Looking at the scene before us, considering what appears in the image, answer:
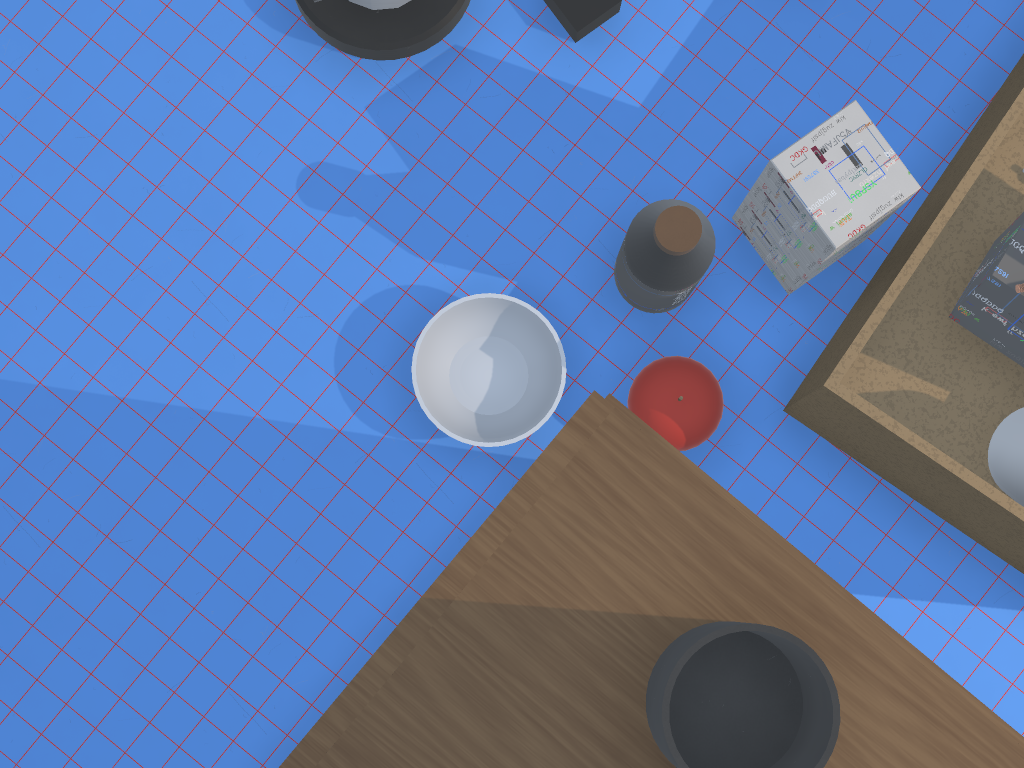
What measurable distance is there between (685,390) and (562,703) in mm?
487

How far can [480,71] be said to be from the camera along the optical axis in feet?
4.773

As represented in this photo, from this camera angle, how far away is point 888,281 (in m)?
1.303

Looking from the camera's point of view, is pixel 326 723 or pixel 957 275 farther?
pixel 957 275

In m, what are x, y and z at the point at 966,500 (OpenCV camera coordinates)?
(0.298, 0.076, 1.310)

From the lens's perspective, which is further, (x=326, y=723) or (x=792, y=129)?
(x=792, y=129)

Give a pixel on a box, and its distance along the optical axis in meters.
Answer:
(823, 197), 1.252 meters

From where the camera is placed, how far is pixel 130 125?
4.745 ft

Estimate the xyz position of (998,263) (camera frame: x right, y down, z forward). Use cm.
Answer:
(32.9, -8.1, 135.1)

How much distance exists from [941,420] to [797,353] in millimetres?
113

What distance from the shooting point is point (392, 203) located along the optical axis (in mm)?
1443

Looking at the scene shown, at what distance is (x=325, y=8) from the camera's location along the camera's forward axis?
1422mm

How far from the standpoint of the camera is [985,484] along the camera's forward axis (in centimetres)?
125.8

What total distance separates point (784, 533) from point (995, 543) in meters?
0.146

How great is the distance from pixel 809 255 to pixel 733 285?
13.0 cm

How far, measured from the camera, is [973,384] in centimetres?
143.3

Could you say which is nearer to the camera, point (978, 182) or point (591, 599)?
point (591, 599)

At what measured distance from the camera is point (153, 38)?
145.4cm
